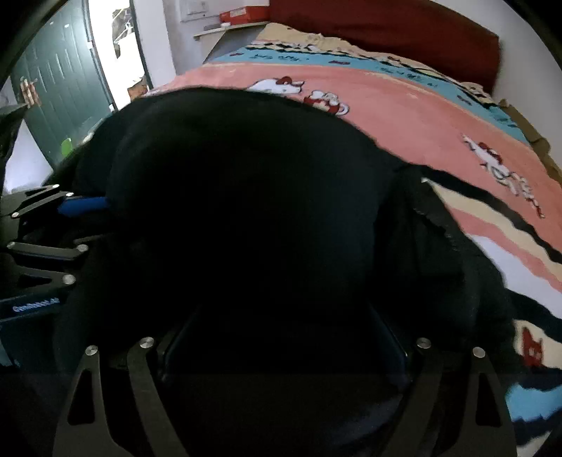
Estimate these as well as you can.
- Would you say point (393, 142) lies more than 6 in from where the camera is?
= Yes
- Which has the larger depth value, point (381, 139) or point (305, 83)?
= point (305, 83)
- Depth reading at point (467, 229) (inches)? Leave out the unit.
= 7.8
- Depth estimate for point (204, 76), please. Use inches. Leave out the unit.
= 19.8
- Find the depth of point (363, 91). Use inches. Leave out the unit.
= 16.4
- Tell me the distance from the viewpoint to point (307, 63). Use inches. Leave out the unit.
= 23.7
